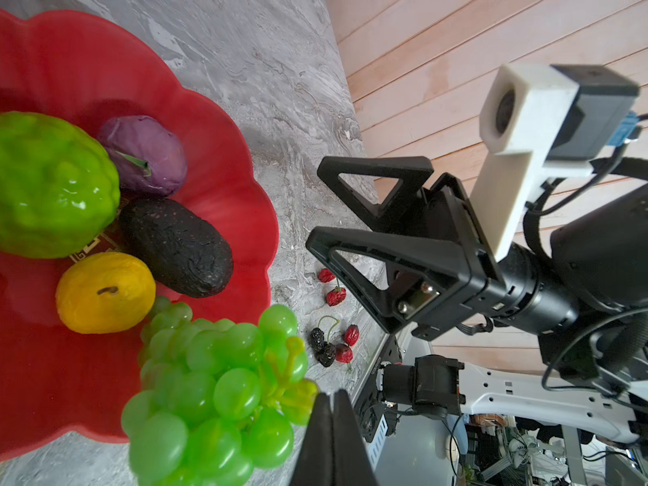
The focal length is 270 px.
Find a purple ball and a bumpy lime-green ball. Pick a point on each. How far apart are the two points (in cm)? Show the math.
Purple ball: pixel (146, 150), depth ≈ 18.9 cm
Bumpy lime-green ball: pixel (35, 191), depth ≈ 13.2 cm
Gap in the image plane ≈ 4.0 cm
Depth gap = 18.9 - 13.2 = 5.7 cm
Total distance = √(gap in the image plane² + depth gap²) = √(4.0² + 5.7²) = 7.0 cm
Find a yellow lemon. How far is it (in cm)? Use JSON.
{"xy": [105, 292], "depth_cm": 15.8}
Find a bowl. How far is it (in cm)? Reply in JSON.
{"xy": [40, 380], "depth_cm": 15.5}
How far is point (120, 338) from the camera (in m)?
0.201
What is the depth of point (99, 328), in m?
0.168
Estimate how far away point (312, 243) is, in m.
0.148
